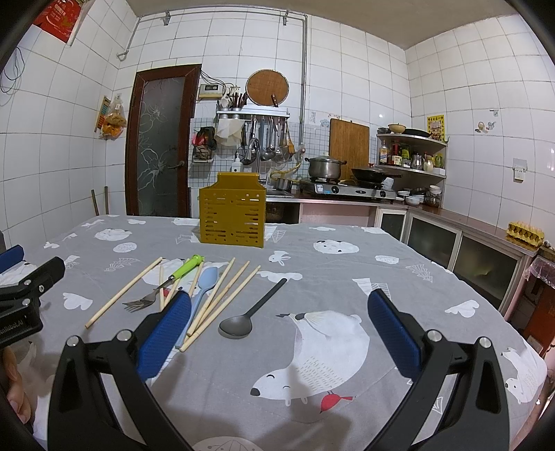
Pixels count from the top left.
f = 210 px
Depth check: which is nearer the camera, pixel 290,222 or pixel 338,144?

pixel 290,222

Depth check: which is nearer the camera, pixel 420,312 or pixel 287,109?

pixel 420,312

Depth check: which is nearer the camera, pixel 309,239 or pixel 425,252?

pixel 309,239

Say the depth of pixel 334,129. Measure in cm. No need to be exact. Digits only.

173

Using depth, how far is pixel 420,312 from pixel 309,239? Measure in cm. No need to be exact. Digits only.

34

